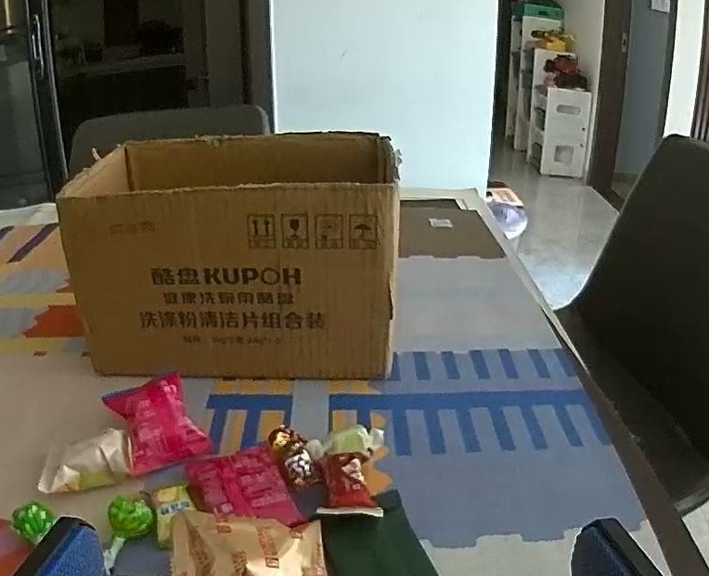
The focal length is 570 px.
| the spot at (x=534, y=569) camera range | 26.6 cm |
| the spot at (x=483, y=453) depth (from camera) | 34.8 cm |
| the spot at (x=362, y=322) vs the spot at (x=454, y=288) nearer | the spot at (x=362, y=322) |
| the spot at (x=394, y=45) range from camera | 142.5 cm |
